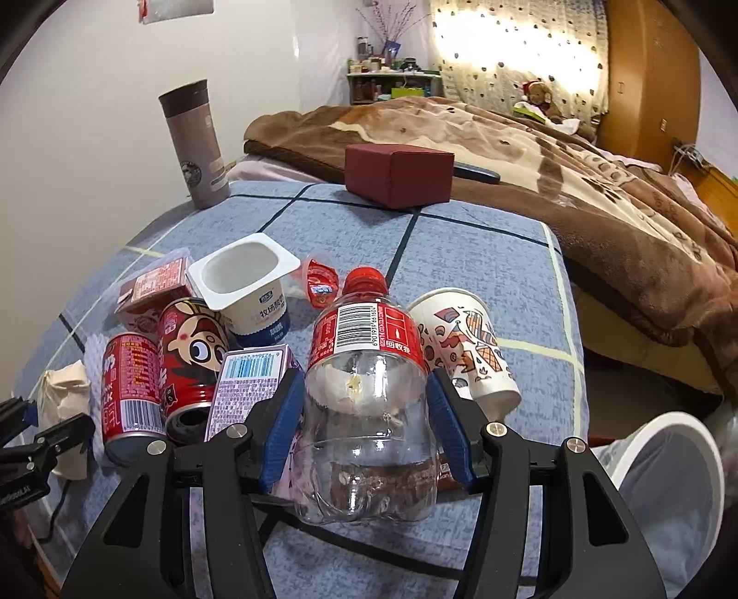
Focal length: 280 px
depth of the point at 447,328
Answer: 152 millimeters
Depth check: is the point at 425,168 in front of the point at 302,315 from the camera's point of view?
Answer: no
Estimate the distance between the camera and the point at 514,228.
Answer: 281 millimeters
What is the distance between the camera and the point at 346,75?
Answer: 1691 millimeters
Depth to the point at 539,312, please.
Answer: 197 millimeters
Depth reading at the point at 432,499?
Answer: 86 millimeters
